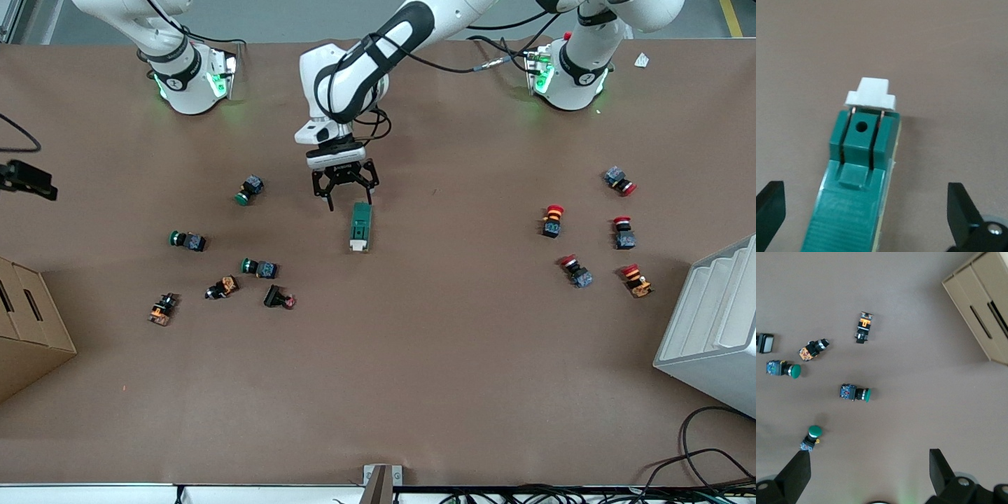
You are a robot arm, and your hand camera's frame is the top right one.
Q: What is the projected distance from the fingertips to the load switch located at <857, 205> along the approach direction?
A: around 1.8 cm
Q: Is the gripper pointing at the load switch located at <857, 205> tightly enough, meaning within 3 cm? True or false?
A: true
